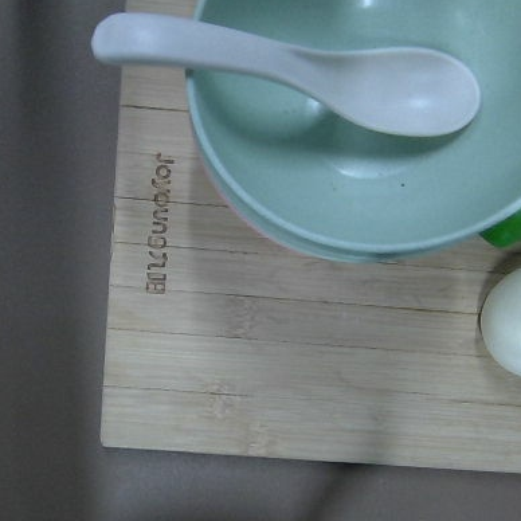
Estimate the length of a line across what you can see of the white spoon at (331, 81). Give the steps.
True size ≈ 15.0 cm
Edge pixels: (93, 51), (479, 100)
Size in pixels = √((479 − 93)² + (100 − 51)²) = 389 px
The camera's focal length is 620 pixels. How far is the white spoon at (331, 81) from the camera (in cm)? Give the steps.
Depth = focal length × true size / size in pixels = 620 × 15.0 / 389 = 23.9 cm
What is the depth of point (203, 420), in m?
0.328
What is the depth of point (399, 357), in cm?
32.7
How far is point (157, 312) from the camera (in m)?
0.321
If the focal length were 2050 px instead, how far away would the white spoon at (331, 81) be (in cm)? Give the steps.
Depth = focal length × true size / size in pixels = 2050 × 15.0 / 389 = 79.0 cm
